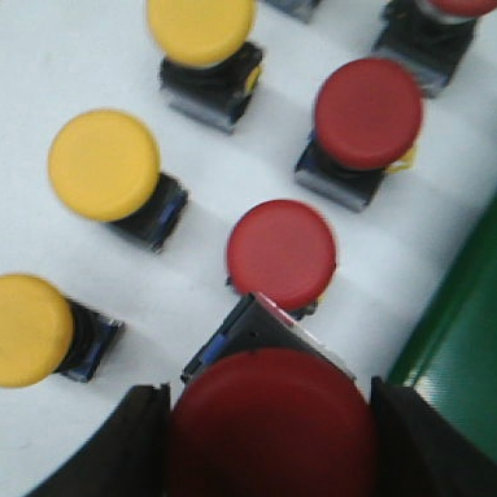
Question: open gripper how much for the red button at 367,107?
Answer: approx. 37 millimetres

